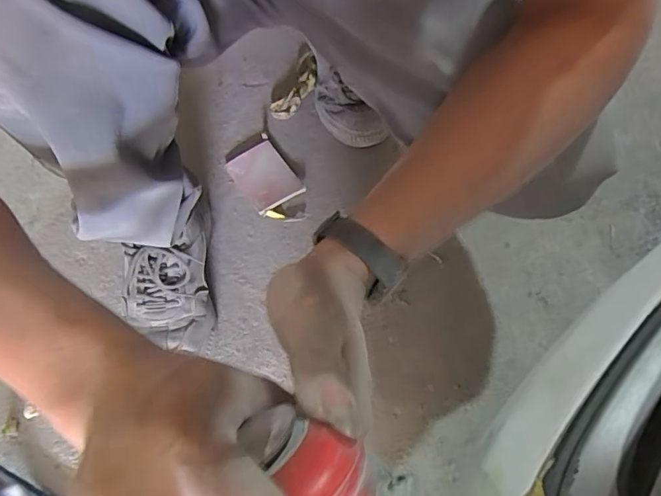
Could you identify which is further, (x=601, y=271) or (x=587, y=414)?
(x=601, y=271)

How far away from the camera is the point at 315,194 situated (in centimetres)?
65.5

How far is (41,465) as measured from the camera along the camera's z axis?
0.512 m

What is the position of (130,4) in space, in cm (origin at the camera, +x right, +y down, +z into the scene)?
(-10.8, -13.2, 25.4)

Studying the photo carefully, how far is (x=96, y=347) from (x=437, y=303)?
0.432 metres

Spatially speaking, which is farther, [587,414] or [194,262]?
[194,262]

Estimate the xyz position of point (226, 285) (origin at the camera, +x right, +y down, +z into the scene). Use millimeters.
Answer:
(-133, 47, 605)

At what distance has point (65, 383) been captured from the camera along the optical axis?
223 mm

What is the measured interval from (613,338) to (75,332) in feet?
0.894

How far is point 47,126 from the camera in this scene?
0.271 metres

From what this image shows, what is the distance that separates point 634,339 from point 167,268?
42.8 cm

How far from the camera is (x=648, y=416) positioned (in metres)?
0.212

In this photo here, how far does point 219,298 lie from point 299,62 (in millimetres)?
387

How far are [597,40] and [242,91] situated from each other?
0.543 meters

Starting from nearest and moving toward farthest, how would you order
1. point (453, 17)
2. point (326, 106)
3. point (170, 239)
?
1. point (453, 17)
2. point (170, 239)
3. point (326, 106)

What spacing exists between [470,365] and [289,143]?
0.375 metres

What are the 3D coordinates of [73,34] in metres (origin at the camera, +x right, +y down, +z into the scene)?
(-0.132, -0.109, 0.238)

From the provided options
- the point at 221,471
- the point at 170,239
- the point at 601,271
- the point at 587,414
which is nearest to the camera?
the point at 221,471

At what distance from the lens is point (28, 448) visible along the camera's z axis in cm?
52.0

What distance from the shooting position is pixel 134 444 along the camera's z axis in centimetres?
16.8

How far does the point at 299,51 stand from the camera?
0.751 meters

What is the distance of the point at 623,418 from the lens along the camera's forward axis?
0.699ft

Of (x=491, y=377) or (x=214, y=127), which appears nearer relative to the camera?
(x=491, y=377)
